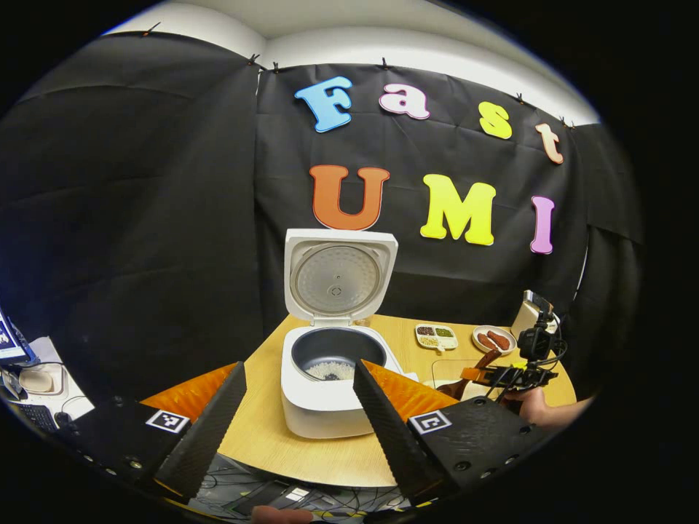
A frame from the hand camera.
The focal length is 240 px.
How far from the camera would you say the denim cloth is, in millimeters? Not found
Between the surface at [446, 287] and the white rice cooker @ [324, 397], what's the distance, in millimeters? About 759 mm
